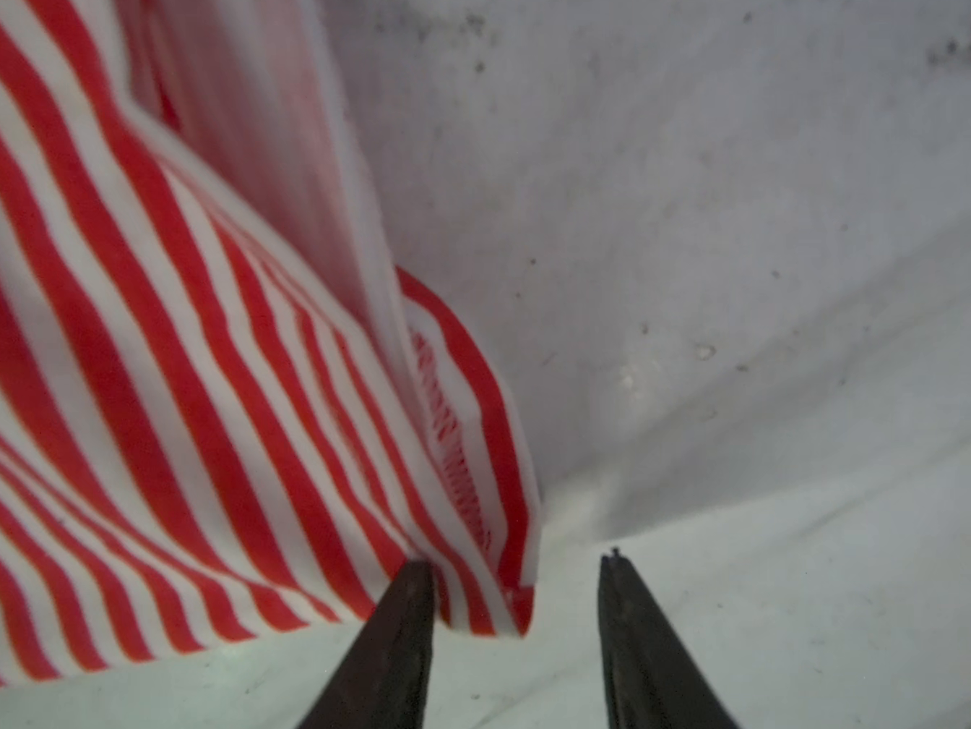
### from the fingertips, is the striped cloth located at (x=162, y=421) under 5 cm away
no

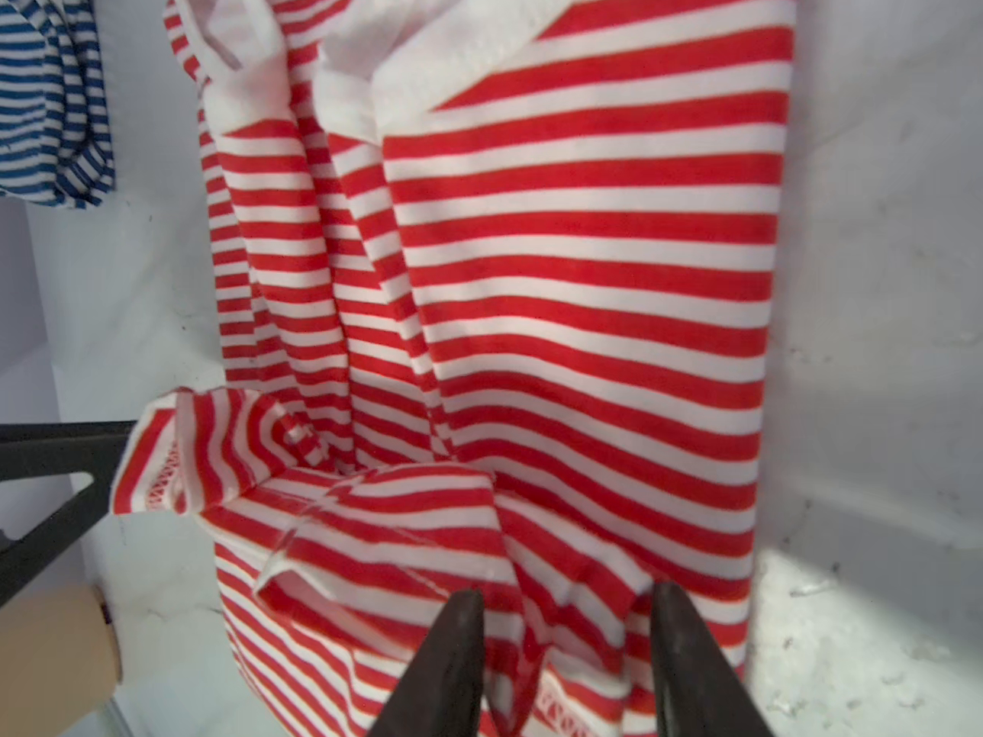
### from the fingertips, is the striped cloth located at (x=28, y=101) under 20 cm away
no

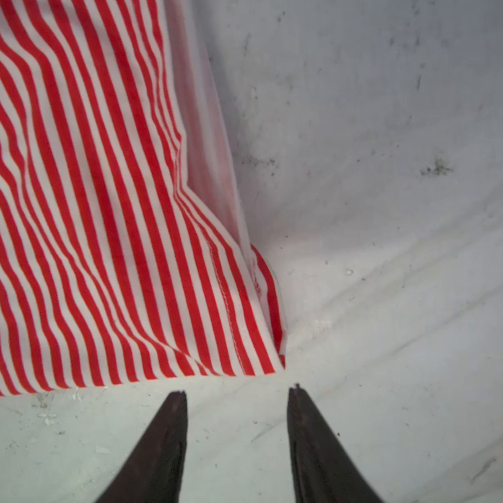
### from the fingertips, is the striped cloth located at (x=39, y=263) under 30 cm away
yes

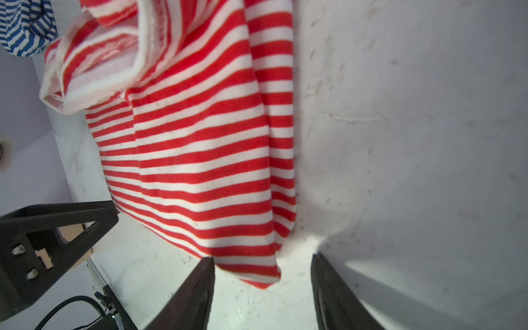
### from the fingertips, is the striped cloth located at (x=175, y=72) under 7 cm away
no

